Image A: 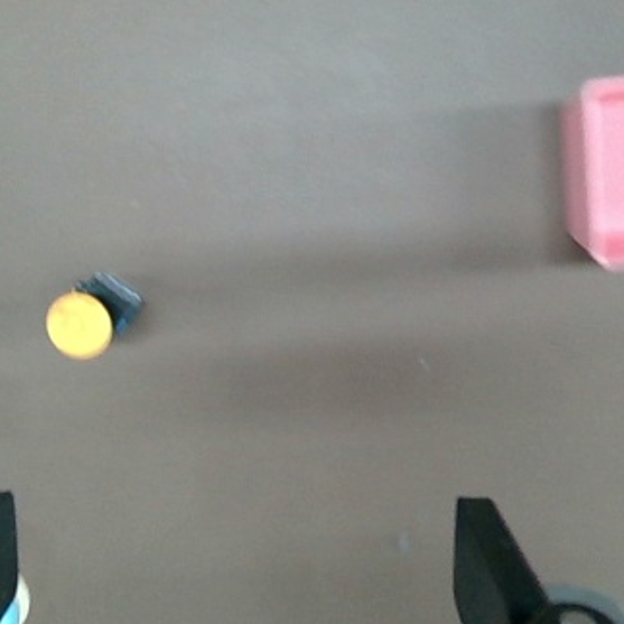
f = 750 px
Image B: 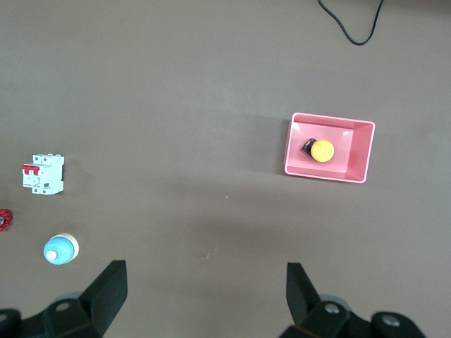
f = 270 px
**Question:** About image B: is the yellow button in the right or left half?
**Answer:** right

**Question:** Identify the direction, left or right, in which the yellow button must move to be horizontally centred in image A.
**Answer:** right

